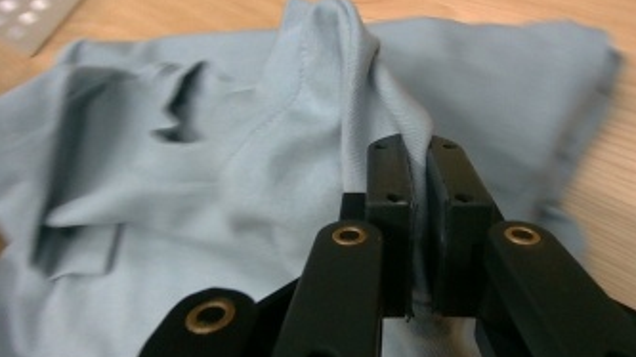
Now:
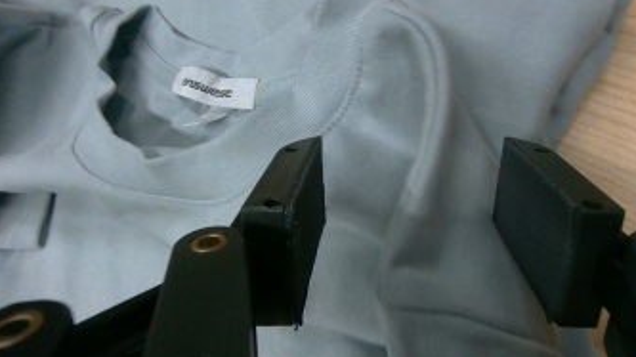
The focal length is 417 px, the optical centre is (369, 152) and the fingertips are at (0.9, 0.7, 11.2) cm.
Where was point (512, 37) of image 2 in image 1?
[524, 93]
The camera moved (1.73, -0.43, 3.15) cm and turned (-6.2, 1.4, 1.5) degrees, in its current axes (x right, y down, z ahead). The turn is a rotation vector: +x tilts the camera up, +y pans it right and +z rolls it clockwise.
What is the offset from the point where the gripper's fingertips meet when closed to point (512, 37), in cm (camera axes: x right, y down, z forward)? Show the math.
In image 1: (524, 93)
Lens distortion: small
Without the rotation = (524, 93) rotated by (6.2, -1.4, -1.5) degrees = (514, 43)
Parallax in y = 43 − 37 = 6 px, too small to triangulate
Depth ≈ 13.0 cm
Right of the camera = (x − centre x) × depth ÷ focal length = (512 − 369) × 13.0 ÷ 417 = 4.5 cm
Down from the camera = (y − centre y) × depth ÷ focal length = (37 − 152) × 13.0 ÷ 417 = -3.6 cm
Offset = (right, down, depth) − fingertips = (4.5, -3.6, 13.0) − (0.9, 0.7, 11.2) = (3.6, -4.3, 1.8) cm
Would closing now pinch that exact spot? no
